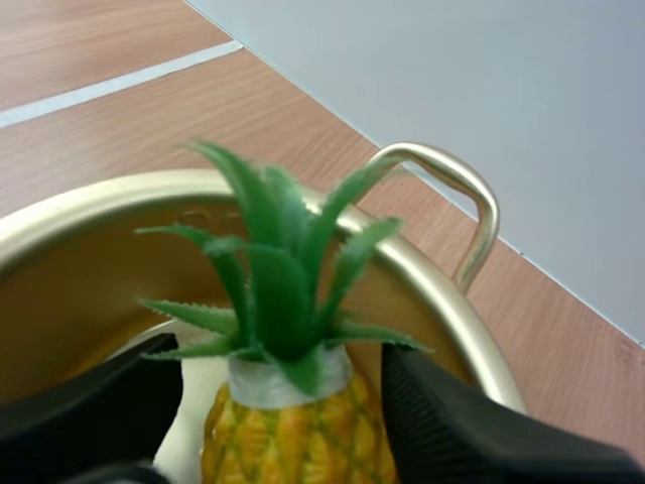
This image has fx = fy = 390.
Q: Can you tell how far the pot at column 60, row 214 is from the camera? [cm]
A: The depth is 10.8 cm.
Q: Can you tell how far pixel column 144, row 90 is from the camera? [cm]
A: The depth is 25.2 cm.
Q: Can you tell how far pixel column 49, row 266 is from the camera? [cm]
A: The depth is 10.9 cm.
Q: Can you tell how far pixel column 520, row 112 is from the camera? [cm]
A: The depth is 20.0 cm.
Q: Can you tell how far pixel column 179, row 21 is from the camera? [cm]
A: The depth is 30.8 cm.
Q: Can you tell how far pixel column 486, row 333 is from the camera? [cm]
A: The depth is 11.6 cm.
